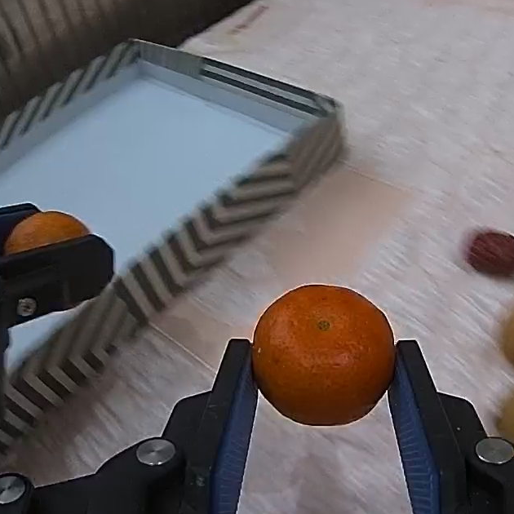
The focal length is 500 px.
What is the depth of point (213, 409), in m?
0.091
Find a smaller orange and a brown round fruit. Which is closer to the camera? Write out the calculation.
Smaller orange: at (39, 228), depth ≈ 14.1 cm
Brown round fruit: at (325, 347), depth ≈ 10.6 cm
Compare the depths: 10.6 < 14.1
Answer: brown round fruit
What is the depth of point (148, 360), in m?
0.207
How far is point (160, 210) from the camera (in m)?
0.272
